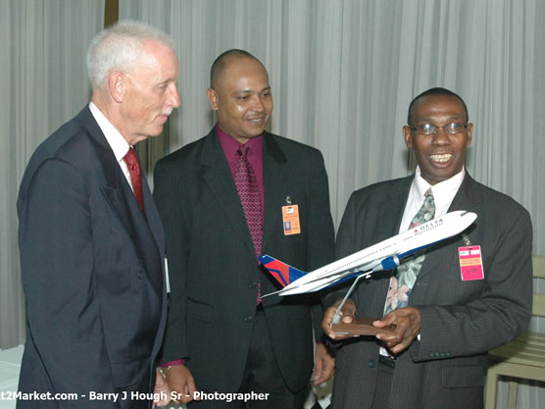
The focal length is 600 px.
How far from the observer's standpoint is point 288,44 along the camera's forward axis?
537cm

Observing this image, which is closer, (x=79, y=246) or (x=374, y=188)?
(x=79, y=246)

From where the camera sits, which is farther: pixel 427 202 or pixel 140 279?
pixel 427 202

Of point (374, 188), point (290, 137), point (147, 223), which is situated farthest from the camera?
point (290, 137)

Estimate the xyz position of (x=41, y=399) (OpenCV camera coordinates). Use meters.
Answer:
(-0.78, 0.66, 2.02)

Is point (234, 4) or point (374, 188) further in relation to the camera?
point (234, 4)

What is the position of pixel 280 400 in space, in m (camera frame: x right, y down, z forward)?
(0.04, 1.01, 3.06)

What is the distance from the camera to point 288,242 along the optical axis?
3.08 m

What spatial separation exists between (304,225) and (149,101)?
1214mm

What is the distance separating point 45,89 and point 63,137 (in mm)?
4317

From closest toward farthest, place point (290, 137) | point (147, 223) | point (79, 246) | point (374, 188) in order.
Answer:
point (79, 246)
point (147, 223)
point (374, 188)
point (290, 137)

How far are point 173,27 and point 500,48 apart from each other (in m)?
3.10

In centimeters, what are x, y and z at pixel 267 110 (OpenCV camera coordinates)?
(-3, -50, 317)

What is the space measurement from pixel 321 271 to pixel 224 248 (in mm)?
534

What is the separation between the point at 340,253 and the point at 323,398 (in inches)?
87.4

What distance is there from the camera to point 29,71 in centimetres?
578

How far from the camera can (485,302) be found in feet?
8.06

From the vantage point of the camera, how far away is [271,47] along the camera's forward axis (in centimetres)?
546

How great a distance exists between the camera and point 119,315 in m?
2.06

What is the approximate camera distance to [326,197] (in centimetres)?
327

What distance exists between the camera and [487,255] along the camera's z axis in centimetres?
248

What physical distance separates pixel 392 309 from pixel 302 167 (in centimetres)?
97

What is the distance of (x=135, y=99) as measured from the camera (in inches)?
87.3
